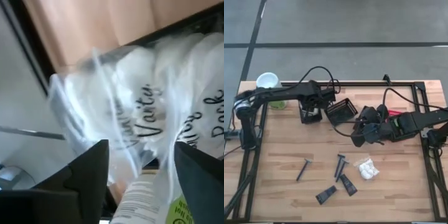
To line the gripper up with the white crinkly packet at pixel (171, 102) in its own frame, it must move 20 mm up.
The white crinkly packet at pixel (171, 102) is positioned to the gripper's right.
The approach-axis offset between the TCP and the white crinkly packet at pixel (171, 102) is 19 mm.
